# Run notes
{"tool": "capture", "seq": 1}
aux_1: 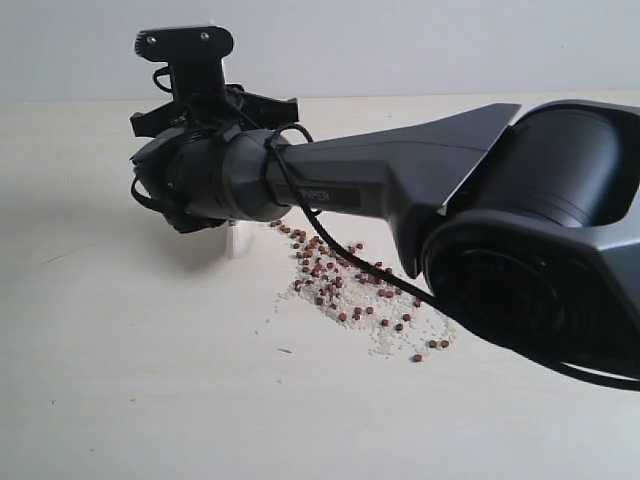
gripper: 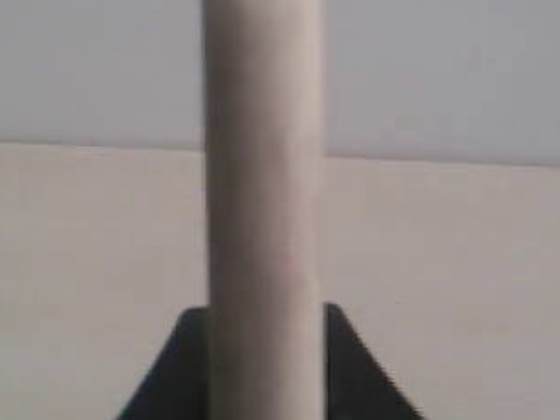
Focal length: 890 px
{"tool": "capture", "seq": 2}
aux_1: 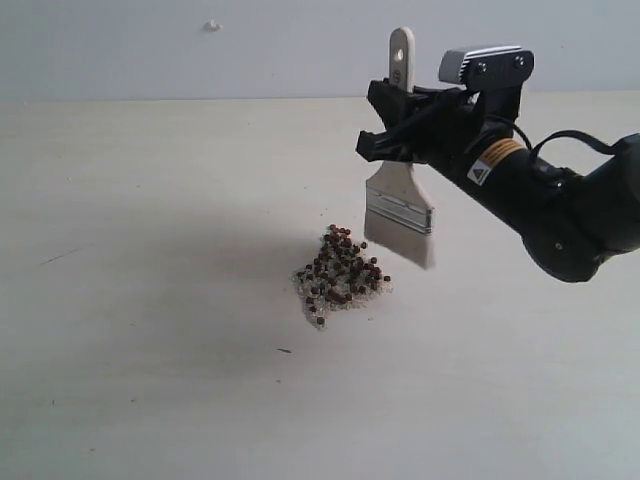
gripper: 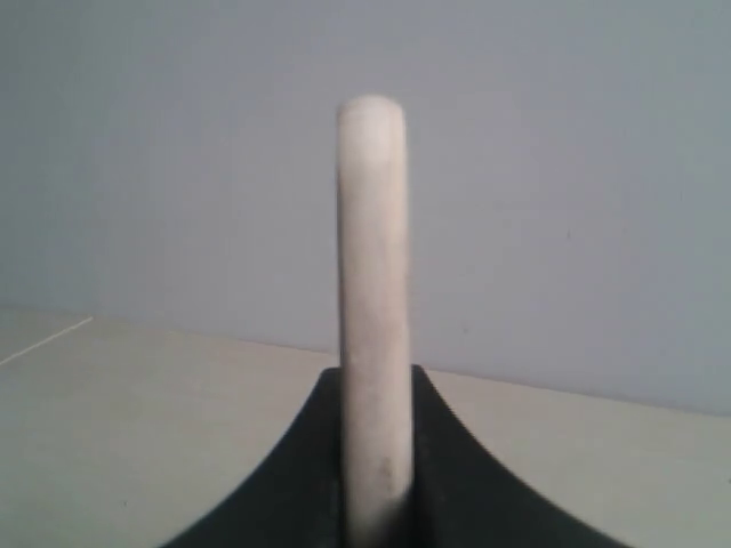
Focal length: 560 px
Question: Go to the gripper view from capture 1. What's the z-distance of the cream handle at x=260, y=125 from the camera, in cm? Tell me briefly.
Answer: Looks like 7.1 cm.

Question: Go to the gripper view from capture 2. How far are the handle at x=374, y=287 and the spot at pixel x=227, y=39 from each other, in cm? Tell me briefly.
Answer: Estimated: 47.7 cm.

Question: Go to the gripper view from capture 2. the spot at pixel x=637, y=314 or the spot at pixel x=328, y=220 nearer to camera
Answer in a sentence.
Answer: The closer one is the spot at pixel x=637, y=314.

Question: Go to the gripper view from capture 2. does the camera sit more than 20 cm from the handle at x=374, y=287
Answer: no

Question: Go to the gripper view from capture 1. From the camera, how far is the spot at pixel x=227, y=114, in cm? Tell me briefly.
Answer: 7.2 cm.

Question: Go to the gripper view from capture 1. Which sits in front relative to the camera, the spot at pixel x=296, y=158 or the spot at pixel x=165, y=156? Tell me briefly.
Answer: Closer: the spot at pixel x=296, y=158

